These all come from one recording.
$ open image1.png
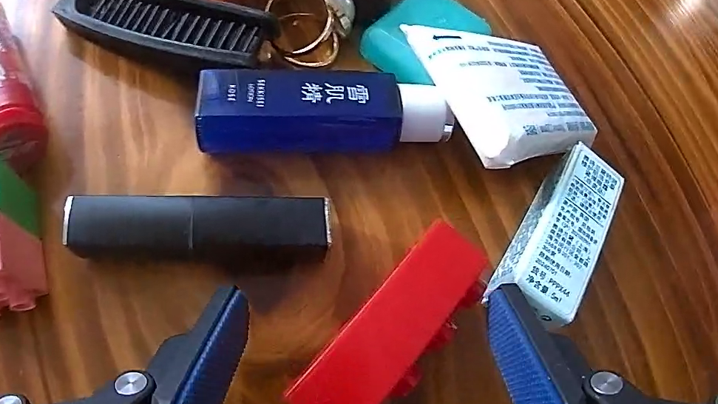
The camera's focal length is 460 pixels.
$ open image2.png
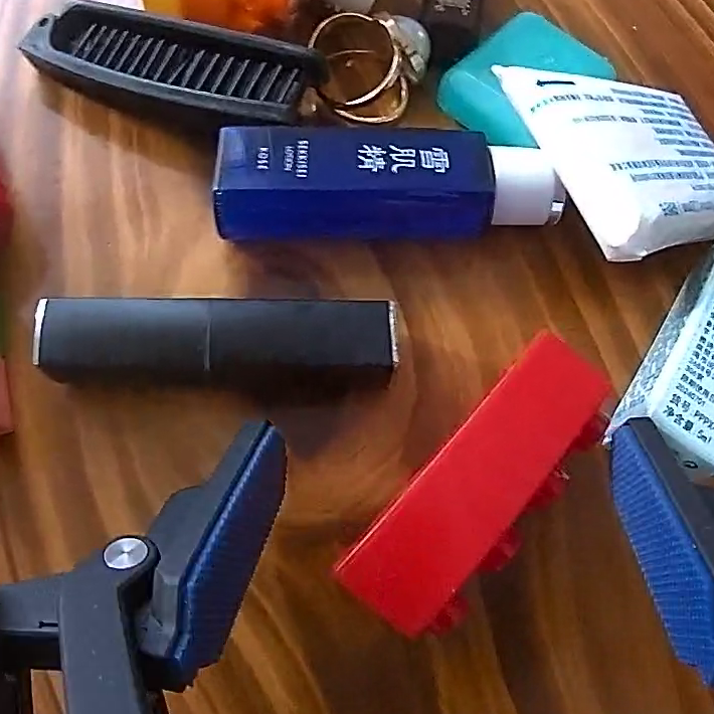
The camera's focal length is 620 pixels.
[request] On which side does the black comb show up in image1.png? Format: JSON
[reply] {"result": "left"}
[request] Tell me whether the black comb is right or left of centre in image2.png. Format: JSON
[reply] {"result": "left"}
